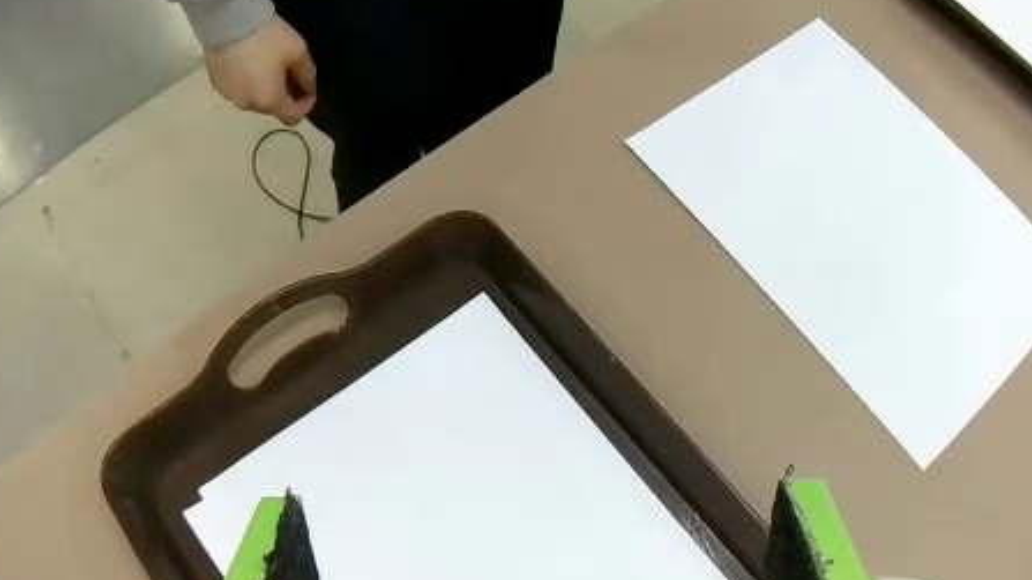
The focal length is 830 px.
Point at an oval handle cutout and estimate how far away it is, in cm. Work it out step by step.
Position in the image: (317, 317)
Opposite edges: (229, 378), (342, 298)
Size in pixels = √((342 − 229)² + (378 − 298)²) = 138 px
Actual size ≈ 8.7 cm
Depth = focal length × actual size ÷ size in pixels = 830 × 8.7 ÷ 138 = 52.3 cm
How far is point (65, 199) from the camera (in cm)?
162.4
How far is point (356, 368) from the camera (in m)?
0.49
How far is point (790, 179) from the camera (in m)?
0.56
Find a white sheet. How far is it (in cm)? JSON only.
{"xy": [917, 278], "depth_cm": 52.1}
